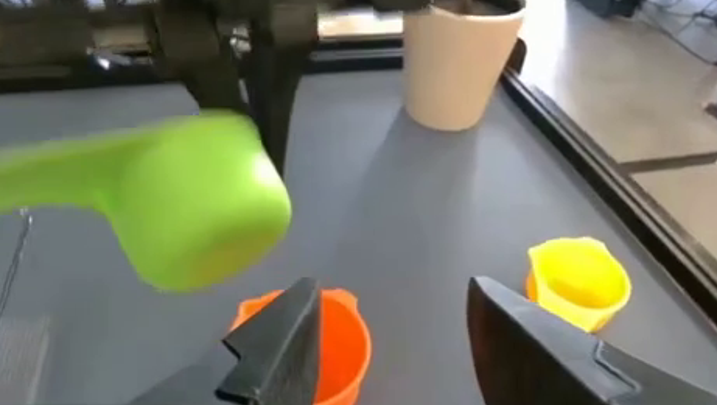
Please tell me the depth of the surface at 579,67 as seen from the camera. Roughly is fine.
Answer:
About 276 cm.
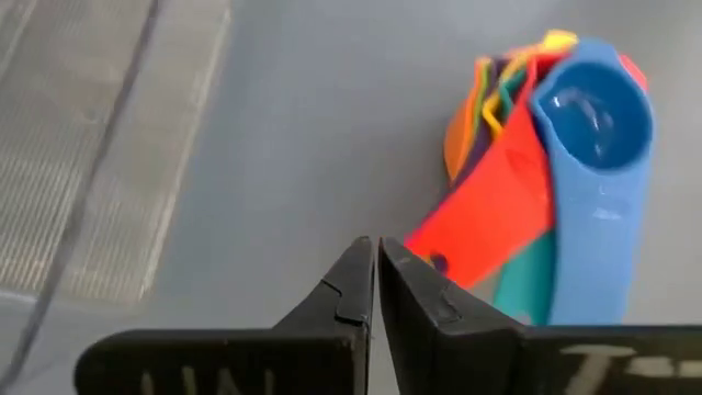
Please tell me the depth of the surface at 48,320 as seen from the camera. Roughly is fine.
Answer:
About 19 cm.
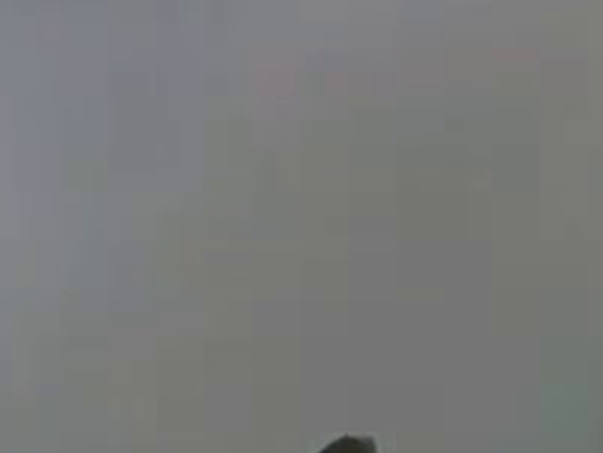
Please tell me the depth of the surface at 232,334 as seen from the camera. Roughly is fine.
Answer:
About 15 cm.
